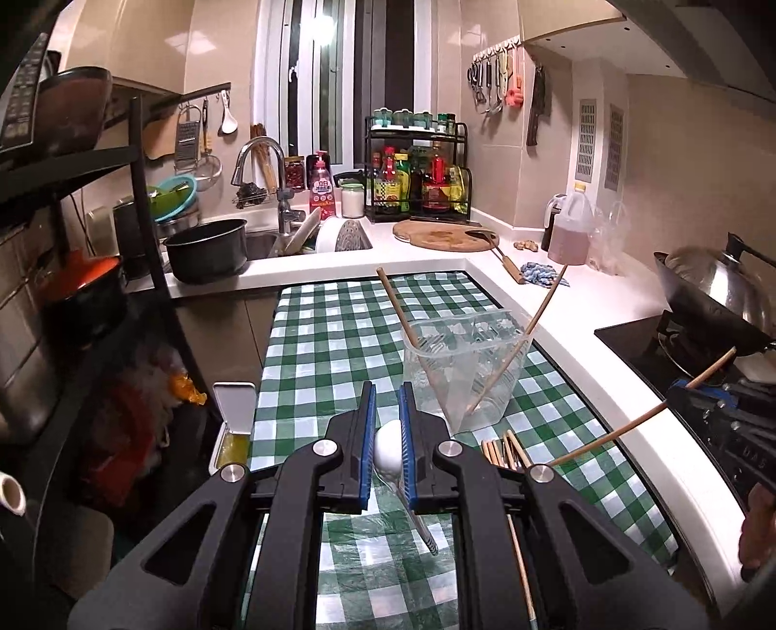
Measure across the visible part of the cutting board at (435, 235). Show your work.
True size ~ 29.6 cm
Endpoints: (392, 231), (487, 241)
Size in pixels = sqrt((487 - 392)**2 + (241 - 231)**2) = 96 px
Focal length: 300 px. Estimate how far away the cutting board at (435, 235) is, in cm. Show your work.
Distance from the camera = focal length * true size / size in pixels = 300 * 29.6 / 96 = 92.5 cm
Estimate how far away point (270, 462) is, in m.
0.314
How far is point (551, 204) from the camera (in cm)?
78.1
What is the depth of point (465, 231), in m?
0.915
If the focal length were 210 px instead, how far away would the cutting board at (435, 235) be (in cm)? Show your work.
Distance from the camera = focal length * true size / size in pixels = 210 * 29.6 / 96 = 64.8 cm
